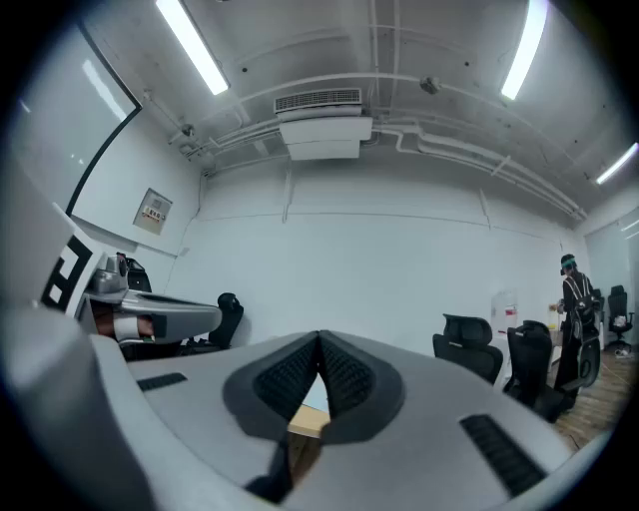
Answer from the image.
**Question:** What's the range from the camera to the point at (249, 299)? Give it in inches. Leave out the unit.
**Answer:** 60.3

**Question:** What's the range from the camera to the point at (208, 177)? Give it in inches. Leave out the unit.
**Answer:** 86.2

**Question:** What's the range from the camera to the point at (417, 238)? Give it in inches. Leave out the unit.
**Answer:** 58.4

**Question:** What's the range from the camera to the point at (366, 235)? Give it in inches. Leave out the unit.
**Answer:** 61.8

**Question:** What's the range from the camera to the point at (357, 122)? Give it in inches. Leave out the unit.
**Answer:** 49.0

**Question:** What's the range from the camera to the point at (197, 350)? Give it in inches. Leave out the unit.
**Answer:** 39.4

